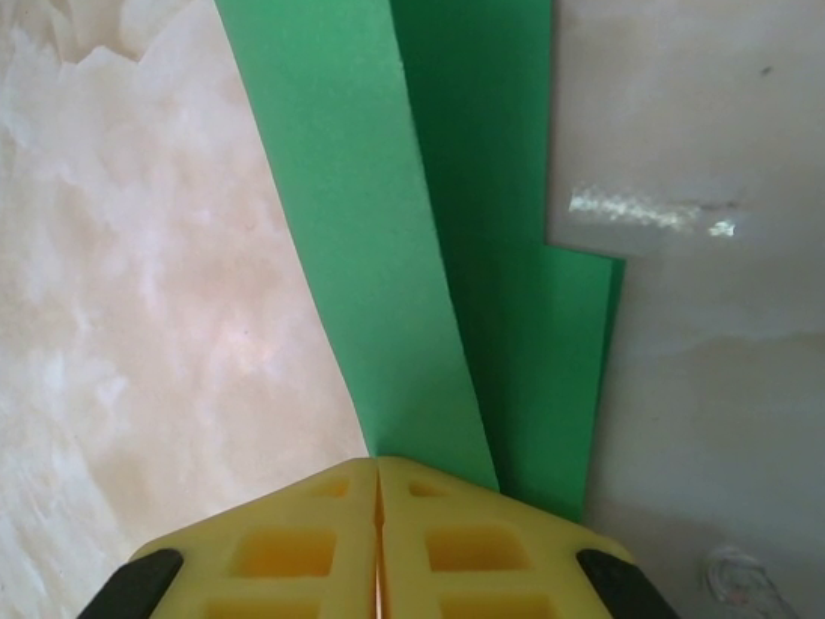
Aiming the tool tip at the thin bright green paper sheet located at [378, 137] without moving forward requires 0.0 in to the left and 2.1 in up.
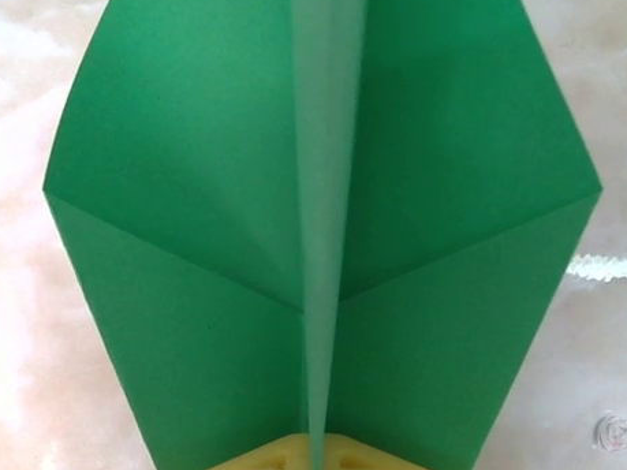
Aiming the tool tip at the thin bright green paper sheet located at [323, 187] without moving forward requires 0.0 in to the right and 1.8 in up.
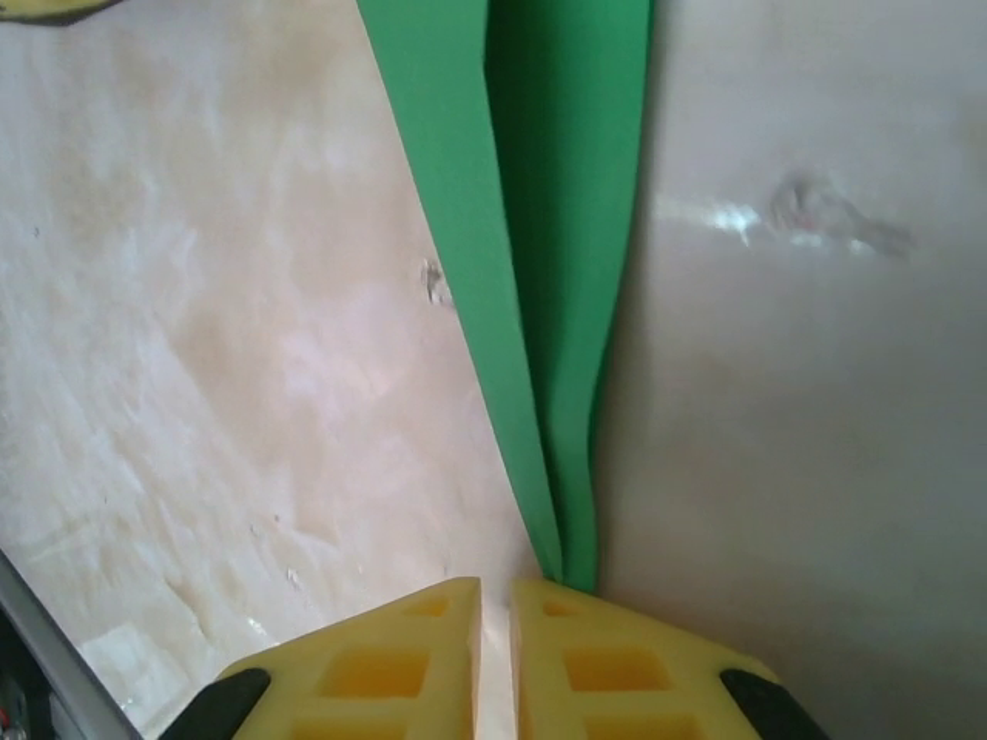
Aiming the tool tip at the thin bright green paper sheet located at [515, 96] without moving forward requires 0.1 in to the right and 2.8 in up.
